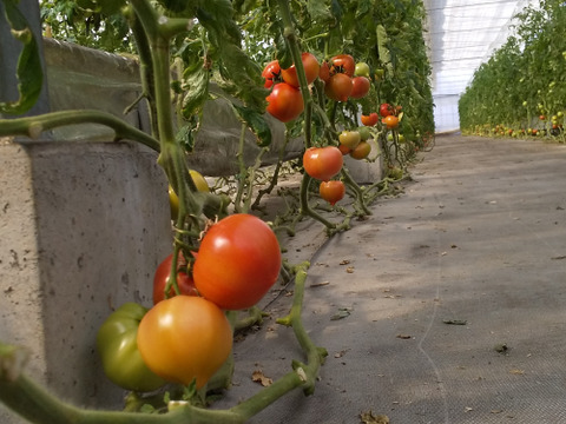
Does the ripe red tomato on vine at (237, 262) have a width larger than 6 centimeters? Yes
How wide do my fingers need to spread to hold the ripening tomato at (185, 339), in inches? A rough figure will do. About 3 inches
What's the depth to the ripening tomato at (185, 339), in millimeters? About 705 millimeters
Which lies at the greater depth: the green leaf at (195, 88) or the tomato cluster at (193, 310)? The green leaf
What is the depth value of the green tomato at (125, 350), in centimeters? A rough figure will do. About 77 centimeters
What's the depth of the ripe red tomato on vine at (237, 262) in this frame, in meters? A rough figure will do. About 0.71 meters
